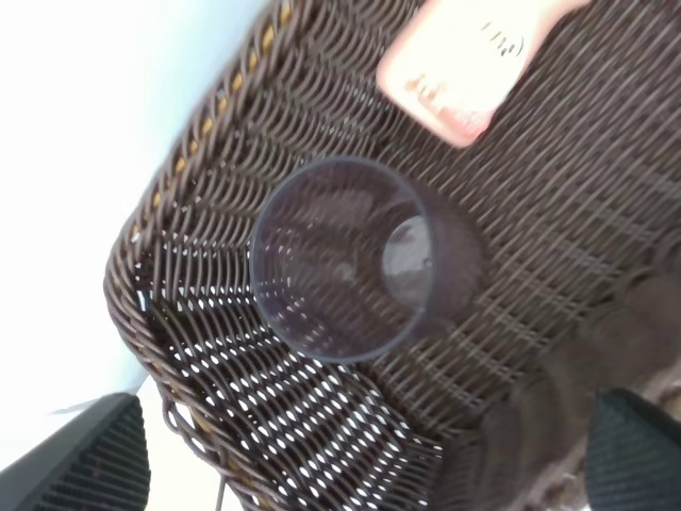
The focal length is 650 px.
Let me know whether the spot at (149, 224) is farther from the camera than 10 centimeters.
yes
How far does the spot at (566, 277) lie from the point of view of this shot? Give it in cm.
27 centimeters
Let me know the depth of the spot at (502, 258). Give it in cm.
28 centimeters
